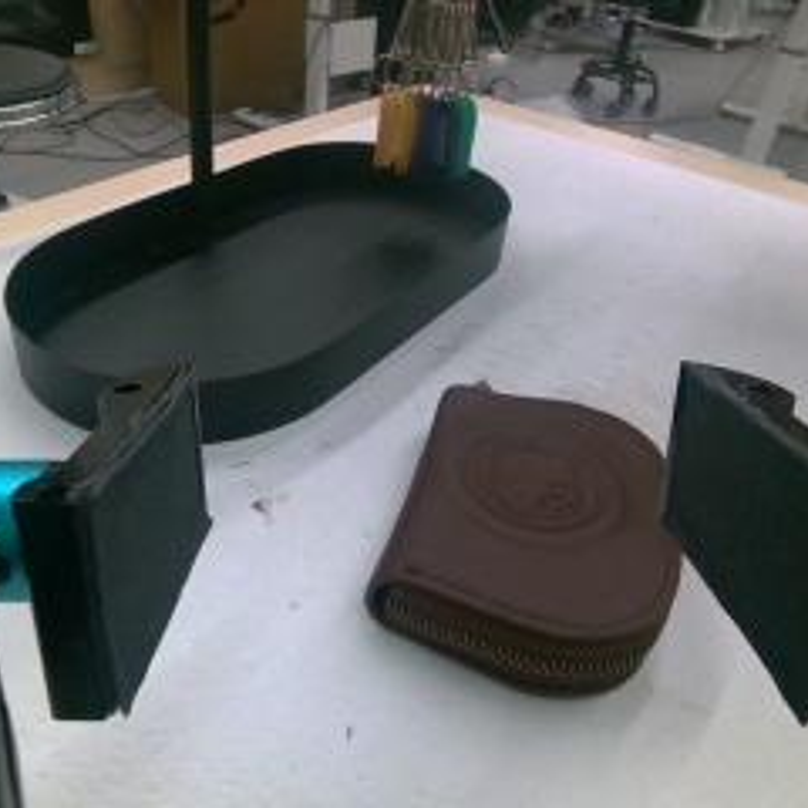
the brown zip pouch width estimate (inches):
3.2
